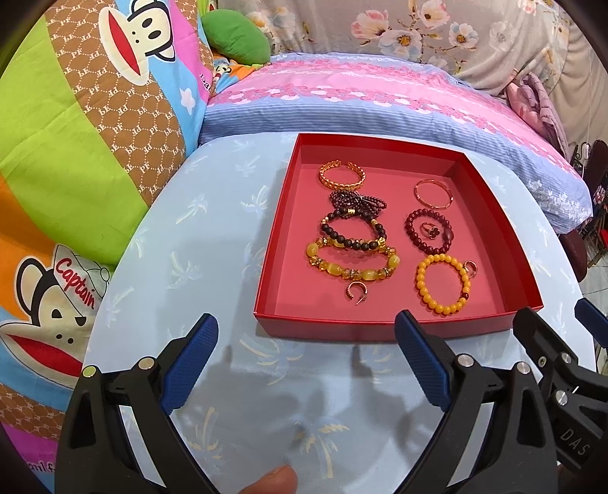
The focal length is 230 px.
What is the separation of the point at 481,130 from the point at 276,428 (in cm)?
64.9

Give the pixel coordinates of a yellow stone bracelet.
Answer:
(353, 262)

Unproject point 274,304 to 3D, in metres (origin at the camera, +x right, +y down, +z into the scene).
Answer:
(-0.024, 0.047, 0.186)

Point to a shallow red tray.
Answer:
[395,329]

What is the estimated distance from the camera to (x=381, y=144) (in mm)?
280

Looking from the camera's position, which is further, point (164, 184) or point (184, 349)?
point (164, 184)

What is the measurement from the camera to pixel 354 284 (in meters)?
0.20

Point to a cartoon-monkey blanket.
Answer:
(76, 114)

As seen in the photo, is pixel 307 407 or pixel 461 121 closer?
pixel 307 407

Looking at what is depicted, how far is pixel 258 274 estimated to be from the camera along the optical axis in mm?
213

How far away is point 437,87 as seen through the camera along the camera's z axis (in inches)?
23.97

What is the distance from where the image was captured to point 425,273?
19.8cm

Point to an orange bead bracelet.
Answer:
(443,283)

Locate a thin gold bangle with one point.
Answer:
(433, 194)

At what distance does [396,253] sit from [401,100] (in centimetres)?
43.1

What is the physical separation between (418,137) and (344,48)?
2.792 feet

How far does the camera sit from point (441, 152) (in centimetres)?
27.1

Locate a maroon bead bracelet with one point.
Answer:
(429, 232)

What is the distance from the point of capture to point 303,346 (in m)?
0.17

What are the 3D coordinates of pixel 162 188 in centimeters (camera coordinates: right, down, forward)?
(-22.9, -9.5, 32.2)

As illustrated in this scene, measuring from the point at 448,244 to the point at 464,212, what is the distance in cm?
7.5

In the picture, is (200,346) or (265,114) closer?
(200,346)

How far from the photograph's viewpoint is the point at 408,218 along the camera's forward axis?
0.24 metres
